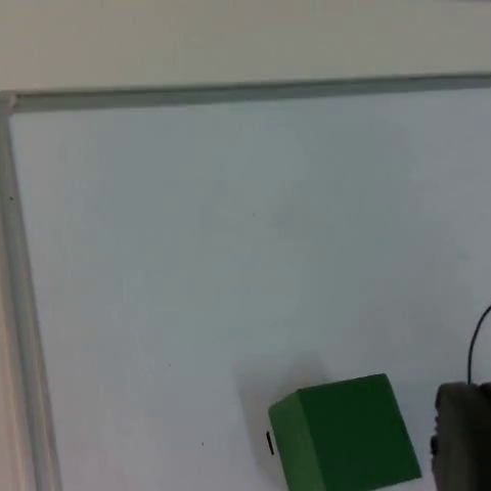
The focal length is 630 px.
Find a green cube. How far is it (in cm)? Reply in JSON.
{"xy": [343, 440], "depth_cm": 29.3}
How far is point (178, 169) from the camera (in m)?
0.407
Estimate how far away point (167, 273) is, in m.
0.369
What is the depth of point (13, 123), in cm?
39.4
